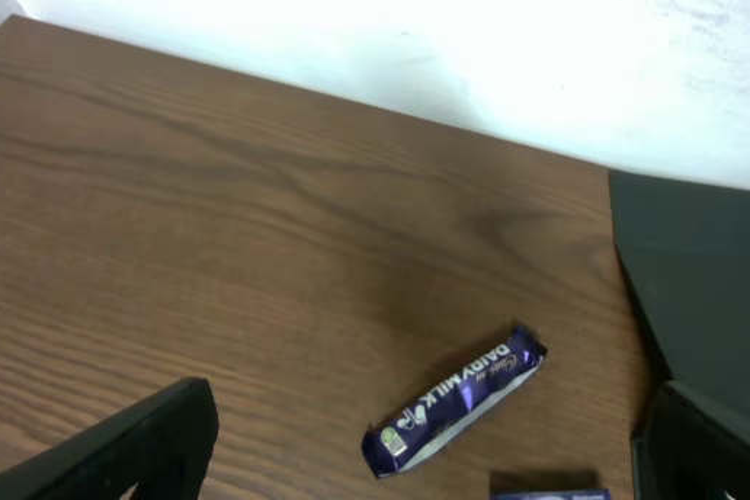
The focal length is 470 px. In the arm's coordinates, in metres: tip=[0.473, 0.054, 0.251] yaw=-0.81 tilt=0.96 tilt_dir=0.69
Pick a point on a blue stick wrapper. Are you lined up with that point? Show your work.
Blue stick wrapper: pixel (400, 444)
Where the gripper would land, going straight down: (387, 466)
Gap right in the picture ≈ 0.007 m
Gap up in the picture ≈ 0.014 m
Picture right, in the arm's axes = (cos(yaw), sin(yaw)) = (cos(-0.81), sin(-0.81)) = (0.689, -0.724)
Picture up, in the arm's axes = (-sin(yaw), cos(yaw)) = (0.724, 0.689)
Move = gap right * picture right + gap up * picture up = 0.007 * (0.689, -0.724) + 0.014 * (0.724, 0.689) = (0.015, 0.005) m
Goal = tip + move = (0.473, 0.054) + (0.015, 0.005) = (0.488, 0.059) m
Length of the move = sqrt(0.015^2 + 0.005^2) = 0.016 m
Lined up (within 0.02 m)? 0.016 < 0.02, so yes
